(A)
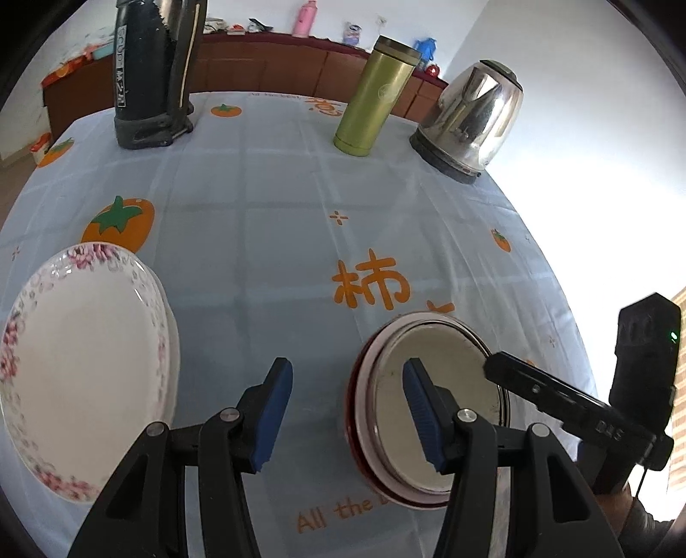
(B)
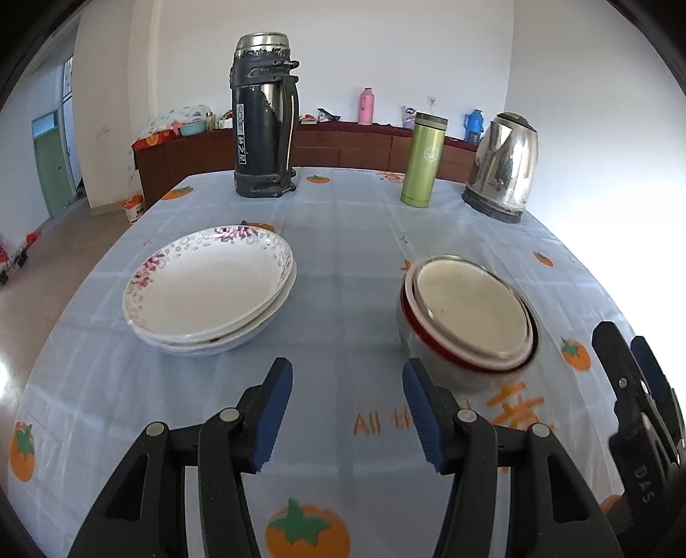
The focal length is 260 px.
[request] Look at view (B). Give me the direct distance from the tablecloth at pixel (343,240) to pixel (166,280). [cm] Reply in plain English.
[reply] Around 23.7cm, point to point.
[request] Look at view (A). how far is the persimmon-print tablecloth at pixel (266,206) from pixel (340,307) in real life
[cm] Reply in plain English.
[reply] They're about 12.8cm apart.
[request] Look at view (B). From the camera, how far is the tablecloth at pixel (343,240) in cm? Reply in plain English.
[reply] Its depth is about 36.3cm.
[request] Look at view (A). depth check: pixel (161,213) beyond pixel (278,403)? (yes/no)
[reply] Yes.
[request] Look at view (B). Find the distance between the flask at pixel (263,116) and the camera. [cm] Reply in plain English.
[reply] 36.7cm or so.
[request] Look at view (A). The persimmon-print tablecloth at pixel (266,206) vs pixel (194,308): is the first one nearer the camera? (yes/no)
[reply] No.
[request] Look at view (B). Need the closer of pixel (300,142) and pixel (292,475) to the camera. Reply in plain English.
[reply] Pixel (292,475) is in front.
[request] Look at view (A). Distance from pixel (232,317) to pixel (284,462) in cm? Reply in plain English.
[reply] Around 11.2cm, point to point.
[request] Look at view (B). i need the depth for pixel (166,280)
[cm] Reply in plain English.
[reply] Around 24.4cm.
